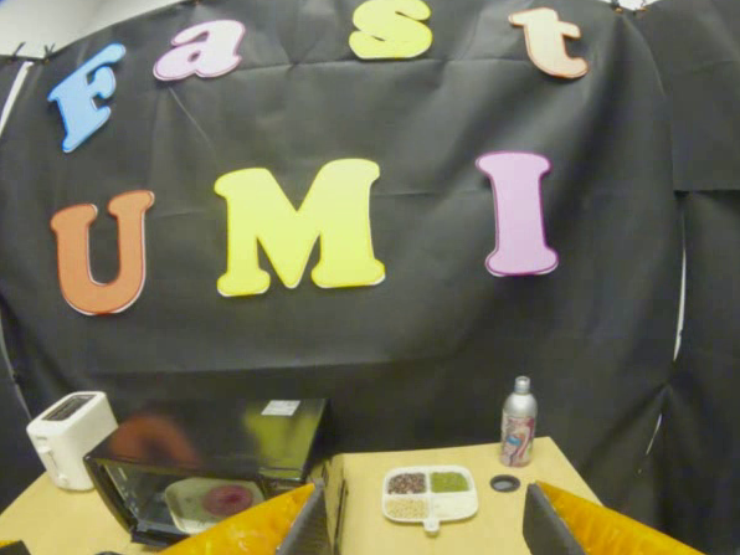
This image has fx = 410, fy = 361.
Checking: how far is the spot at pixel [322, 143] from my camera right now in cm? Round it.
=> The spot at pixel [322, 143] sits 79 cm from the camera.
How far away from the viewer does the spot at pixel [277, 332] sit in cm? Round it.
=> The distance from the camera to the spot at pixel [277, 332] is 81 cm.
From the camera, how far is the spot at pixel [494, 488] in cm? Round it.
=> From the viewpoint of this photo, the spot at pixel [494, 488] is 56 cm away.
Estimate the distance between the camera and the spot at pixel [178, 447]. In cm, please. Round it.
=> The picture puts the spot at pixel [178, 447] at a depth of 46 cm.
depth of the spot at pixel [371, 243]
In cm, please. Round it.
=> The spot at pixel [371, 243] sits 80 cm from the camera.
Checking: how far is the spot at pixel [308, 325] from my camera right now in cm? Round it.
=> The picture puts the spot at pixel [308, 325] at a depth of 81 cm.
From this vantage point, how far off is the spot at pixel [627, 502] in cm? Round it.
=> The range from the camera to the spot at pixel [627, 502] is 78 cm.
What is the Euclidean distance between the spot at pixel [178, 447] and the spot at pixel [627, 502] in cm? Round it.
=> The distance from the spot at pixel [178, 447] to the spot at pixel [627, 502] is 116 cm.
